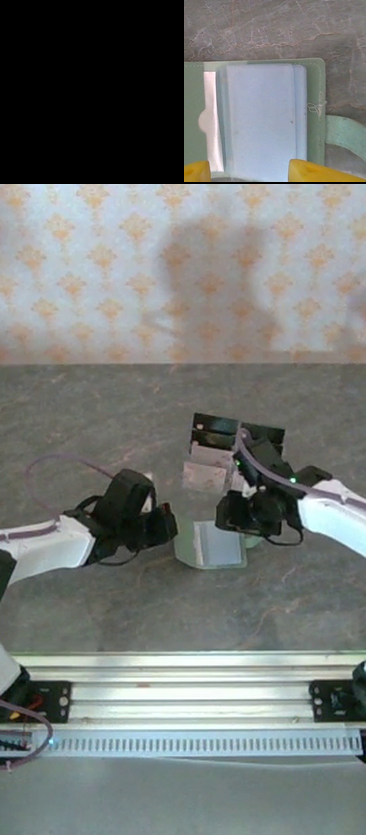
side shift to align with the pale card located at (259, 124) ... Right 8 mm.
